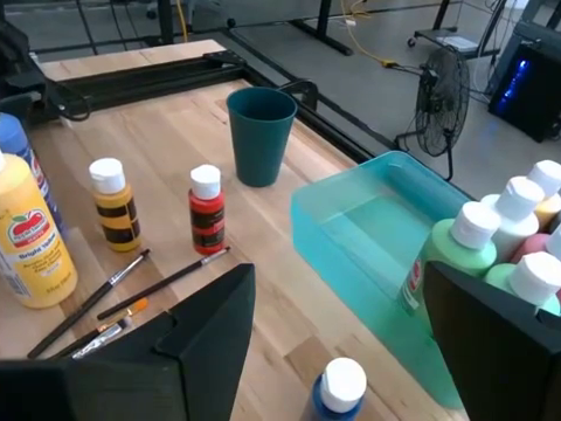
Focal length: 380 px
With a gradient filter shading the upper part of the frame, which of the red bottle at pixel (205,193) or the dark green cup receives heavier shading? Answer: the dark green cup
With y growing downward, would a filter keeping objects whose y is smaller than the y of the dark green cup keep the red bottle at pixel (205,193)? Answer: no
